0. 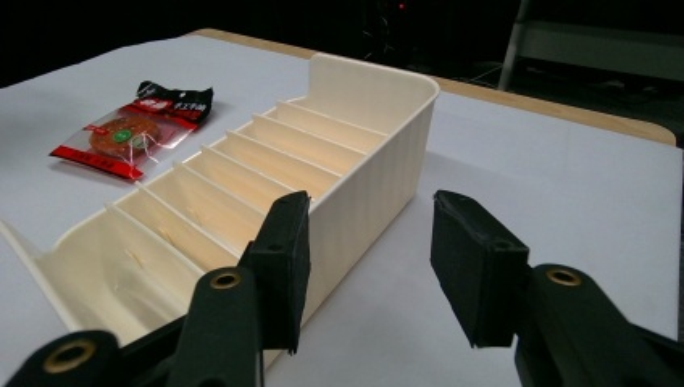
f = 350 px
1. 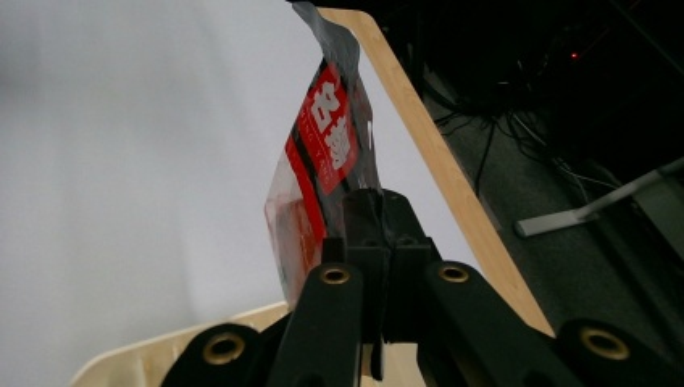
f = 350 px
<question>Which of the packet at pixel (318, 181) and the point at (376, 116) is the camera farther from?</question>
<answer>The point at (376, 116)</answer>
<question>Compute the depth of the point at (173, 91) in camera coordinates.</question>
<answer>Approximately 15.8 inches</answer>
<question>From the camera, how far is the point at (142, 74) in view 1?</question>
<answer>Approximately 15.7 inches</answer>
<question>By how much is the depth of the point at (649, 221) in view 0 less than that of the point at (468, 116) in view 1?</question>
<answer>57.2 inches</answer>
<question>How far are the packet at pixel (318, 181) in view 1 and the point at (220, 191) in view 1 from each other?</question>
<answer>Approximately 10.2 inches</answer>
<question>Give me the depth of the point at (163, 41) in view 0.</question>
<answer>Approximately 24.5 inches</answer>
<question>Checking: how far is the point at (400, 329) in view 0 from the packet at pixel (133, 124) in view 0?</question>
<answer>Approximately 13.2 inches</answer>
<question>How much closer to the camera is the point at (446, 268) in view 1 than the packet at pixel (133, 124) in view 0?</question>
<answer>11.5 inches</answer>
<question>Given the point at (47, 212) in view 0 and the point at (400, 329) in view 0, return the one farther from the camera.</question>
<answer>The point at (47, 212) in view 0</answer>
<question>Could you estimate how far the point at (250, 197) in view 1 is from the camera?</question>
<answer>Approximately 14.5 inches</answer>
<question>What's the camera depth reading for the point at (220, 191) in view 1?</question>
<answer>Approximately 14.2 inches</answer>
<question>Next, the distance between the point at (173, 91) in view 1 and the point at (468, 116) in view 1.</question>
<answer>Approximately 61.7 inches</answer>
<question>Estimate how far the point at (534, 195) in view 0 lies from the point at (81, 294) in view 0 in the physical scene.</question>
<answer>Approximately 12.9 inches</answer>
